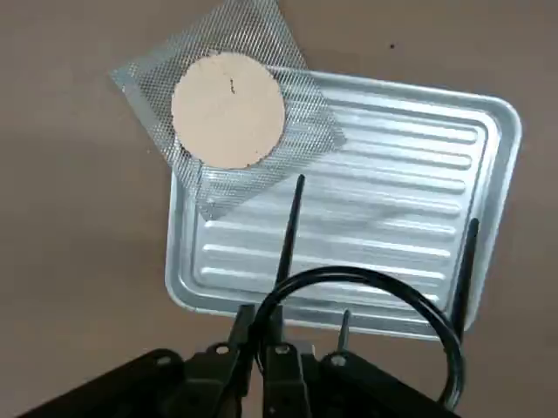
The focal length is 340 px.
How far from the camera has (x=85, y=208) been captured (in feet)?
0.91

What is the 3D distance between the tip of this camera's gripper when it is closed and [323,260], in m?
0.13

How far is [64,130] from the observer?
0.869ft

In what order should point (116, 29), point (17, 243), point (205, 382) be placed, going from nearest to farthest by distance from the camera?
point (205, 382) → point (116, 29) → point (17, 243)

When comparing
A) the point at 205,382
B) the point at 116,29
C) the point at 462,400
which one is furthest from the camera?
the point at 462,400

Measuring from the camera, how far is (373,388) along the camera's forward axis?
3.50 inches

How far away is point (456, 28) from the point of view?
0.25 meters

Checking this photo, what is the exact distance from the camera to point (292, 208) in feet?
0.87

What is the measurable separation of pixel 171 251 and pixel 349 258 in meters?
0.14

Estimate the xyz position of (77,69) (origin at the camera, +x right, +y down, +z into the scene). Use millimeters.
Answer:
(-155, -111, 256)

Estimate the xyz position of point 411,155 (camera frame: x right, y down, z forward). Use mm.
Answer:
(102, -46, 265)

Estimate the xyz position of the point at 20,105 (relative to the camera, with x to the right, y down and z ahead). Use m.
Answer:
(-0.203, -0.084, 0.261)

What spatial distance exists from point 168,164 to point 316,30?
15.0 cm

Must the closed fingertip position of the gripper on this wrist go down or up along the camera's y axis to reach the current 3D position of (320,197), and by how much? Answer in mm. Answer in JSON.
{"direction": "up", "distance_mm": 64}

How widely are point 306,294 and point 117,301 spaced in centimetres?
16.4

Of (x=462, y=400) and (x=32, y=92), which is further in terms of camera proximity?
(x=462, y=400)

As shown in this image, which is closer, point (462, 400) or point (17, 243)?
point (17, 243)

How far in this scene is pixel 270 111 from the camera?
0.25 m

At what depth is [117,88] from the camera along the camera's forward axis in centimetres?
25.9

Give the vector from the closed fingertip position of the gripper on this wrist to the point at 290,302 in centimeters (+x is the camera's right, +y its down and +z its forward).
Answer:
(1.7, 2.5, 13.2)

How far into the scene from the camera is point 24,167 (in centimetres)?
27.0

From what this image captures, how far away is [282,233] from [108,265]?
0.492 ft

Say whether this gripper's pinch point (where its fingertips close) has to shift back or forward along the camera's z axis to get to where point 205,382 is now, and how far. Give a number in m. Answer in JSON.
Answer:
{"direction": "back", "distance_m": 0.070}

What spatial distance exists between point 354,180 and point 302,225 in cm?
5.5

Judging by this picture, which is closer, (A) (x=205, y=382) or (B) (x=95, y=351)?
(A) (x=205, y=382)

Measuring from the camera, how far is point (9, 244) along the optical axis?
0.28 metres

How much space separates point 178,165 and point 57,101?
10.9 centimetres
